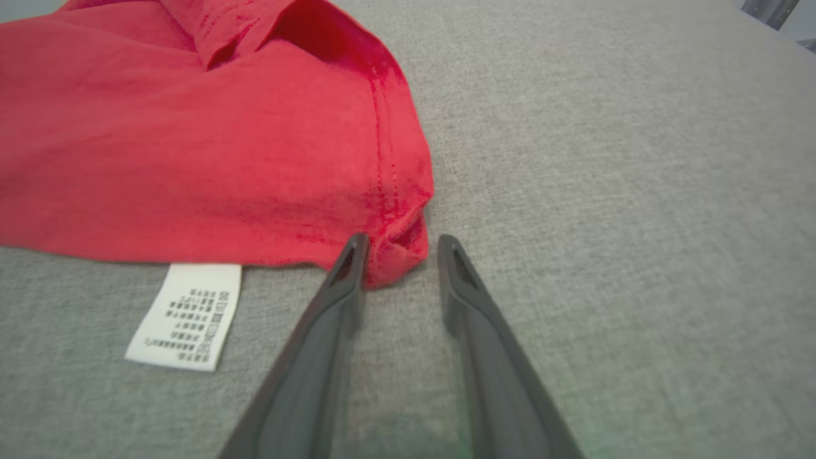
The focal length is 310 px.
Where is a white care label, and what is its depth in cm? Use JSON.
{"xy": [180, 336], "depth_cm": 9.0}
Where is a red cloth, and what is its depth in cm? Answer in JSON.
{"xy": [211, 132], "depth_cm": 11.5}
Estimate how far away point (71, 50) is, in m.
0.148
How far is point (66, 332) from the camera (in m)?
0.091
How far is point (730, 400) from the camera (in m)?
0.073
